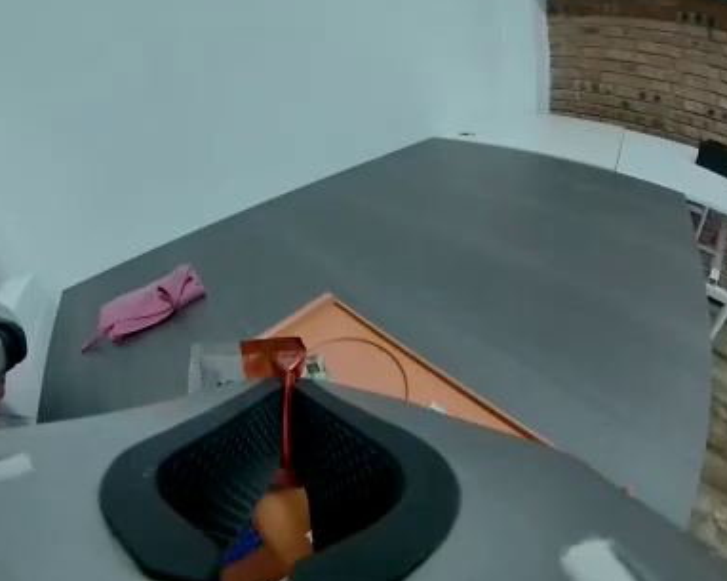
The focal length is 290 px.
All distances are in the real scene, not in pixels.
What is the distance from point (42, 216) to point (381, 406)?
637 mm

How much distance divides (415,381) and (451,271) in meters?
0.228

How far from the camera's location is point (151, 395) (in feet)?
0.825

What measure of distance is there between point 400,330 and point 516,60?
4.869 feet

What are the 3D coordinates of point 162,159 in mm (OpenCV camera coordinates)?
(-380, -247, 427)

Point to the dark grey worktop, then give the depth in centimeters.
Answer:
(524, 246), 41.2 centimeters

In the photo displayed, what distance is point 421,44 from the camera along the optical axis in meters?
0.733

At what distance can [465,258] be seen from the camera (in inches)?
15.90

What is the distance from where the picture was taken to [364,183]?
64.9cm

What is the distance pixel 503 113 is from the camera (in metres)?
1.186

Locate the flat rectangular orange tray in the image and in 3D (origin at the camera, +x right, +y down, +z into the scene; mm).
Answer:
(448, 383), at (54, 59, 184)

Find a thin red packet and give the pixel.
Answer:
[273,364]

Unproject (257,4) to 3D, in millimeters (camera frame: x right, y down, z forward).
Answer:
(-185, -580, 387)

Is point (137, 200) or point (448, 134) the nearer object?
point (137, 200)

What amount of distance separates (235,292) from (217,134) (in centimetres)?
35.5

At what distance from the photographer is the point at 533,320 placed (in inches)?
12.18

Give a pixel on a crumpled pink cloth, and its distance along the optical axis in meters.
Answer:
[145,307], 0.328 meters

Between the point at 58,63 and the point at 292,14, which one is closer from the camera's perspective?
the point at 58,63

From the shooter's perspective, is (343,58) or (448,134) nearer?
(343,58)

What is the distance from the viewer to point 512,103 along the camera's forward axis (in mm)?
1186

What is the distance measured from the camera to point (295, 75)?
0.529 meters
